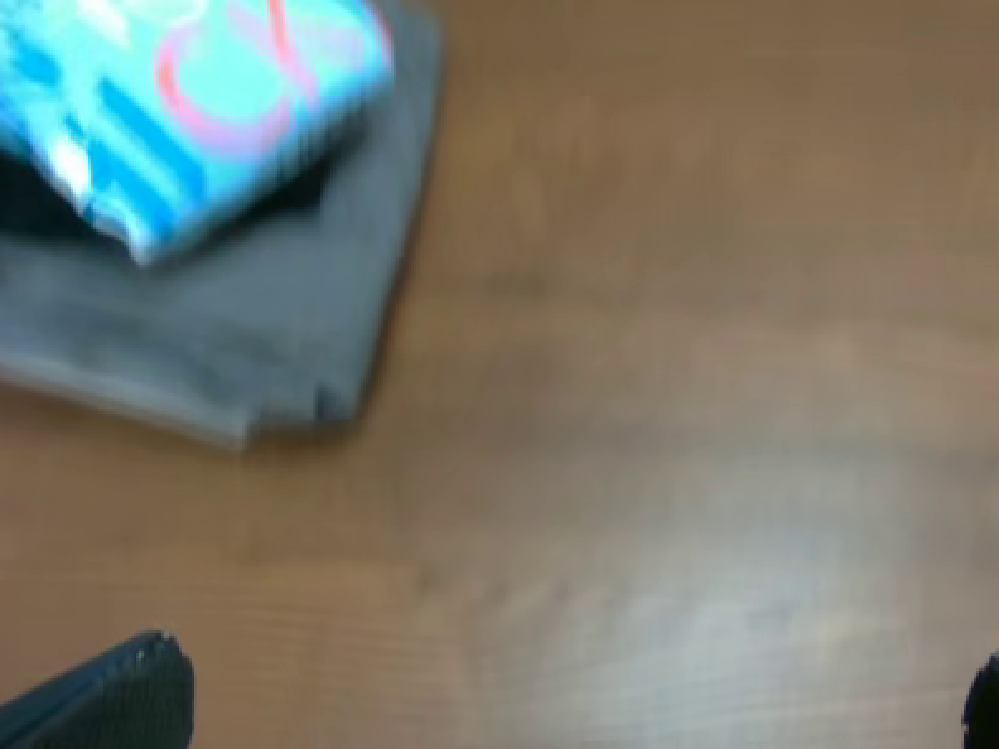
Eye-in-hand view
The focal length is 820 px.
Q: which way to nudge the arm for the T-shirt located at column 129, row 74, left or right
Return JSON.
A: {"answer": "left"}
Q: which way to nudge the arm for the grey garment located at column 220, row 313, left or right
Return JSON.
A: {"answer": "left"}
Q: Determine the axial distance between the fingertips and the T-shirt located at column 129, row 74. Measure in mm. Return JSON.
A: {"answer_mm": 304}
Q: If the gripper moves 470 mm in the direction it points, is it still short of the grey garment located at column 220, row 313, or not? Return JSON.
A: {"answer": false}
